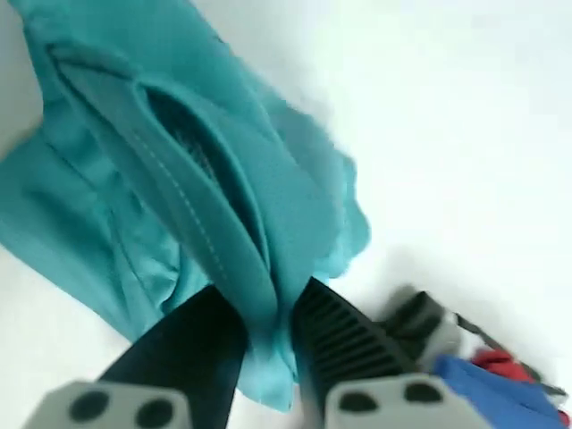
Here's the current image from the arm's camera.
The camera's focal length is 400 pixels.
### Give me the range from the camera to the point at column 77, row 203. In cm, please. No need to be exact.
19 centimeters

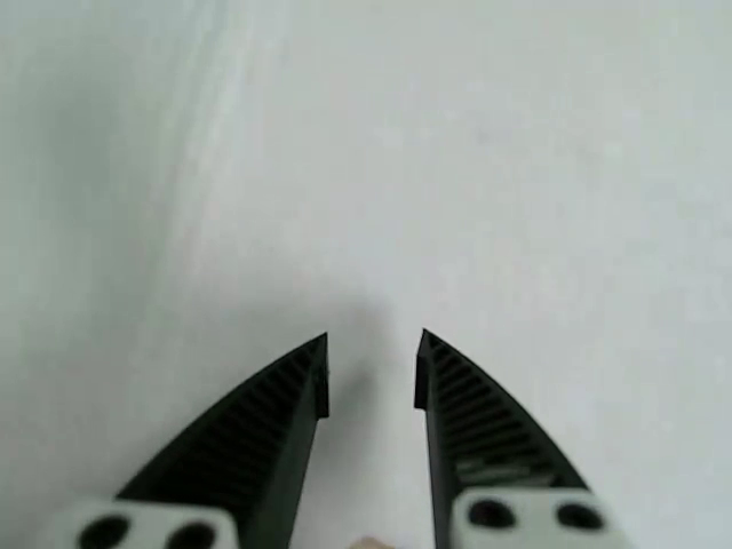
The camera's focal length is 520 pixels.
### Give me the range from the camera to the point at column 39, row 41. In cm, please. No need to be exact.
18 centimeters

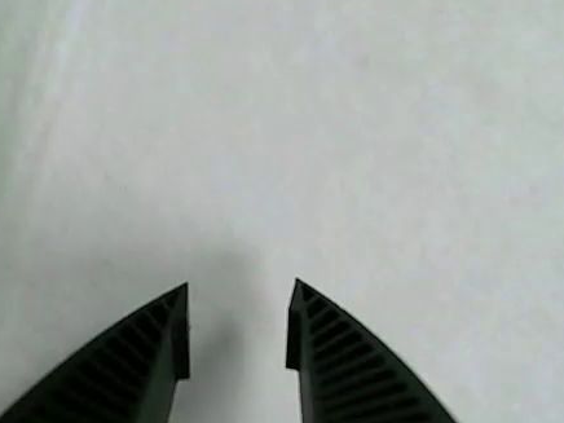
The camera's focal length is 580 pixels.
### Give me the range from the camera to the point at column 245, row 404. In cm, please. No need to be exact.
15 centimeters

